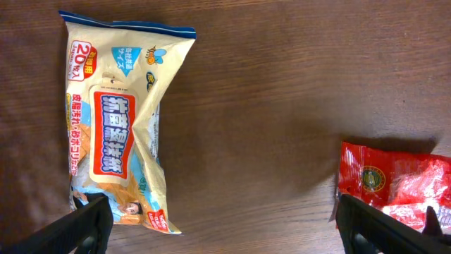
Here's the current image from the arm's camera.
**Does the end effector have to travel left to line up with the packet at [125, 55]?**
Yes.

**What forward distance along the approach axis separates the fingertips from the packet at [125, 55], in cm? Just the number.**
14.2

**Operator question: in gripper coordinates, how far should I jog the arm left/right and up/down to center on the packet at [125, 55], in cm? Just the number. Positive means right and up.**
[-9.0, 4.0]

